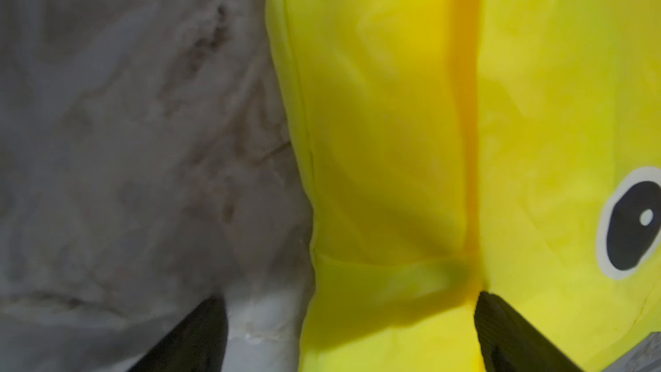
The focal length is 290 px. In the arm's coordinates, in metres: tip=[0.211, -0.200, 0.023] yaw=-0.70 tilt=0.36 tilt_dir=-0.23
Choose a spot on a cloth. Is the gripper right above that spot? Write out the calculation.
Cloth: pixel (391, 100)
Where the gripper would land: (352, 309)
Error right in the image ≈ 0.009 m
Error up in the image ≈ 0.064 m
Image right, in the arm's axes = (cos(yaw), sin(yaw)) = (cos(-0.70), sin(-0.70)) = (0.765, -0.644)
Image up, in the arm's axes = (-sin(yaw), cos(yaw)) = (0.644, 0.765)
Move = error right × image right + error up × image up = 0.009 × (0.765, -0.644) + 0.064 × (0.644, 0.765) = (0.048, 0.043) m
Target = tip + move = (0.211, -0.200) + (0.048, 0.043) = (0.259, -0.157) m
Distance to move = √(0.048² + 0.043²) = 0.064 m
Lined up (within 0.02 m)? 0.064 ≥ 0.02, so no
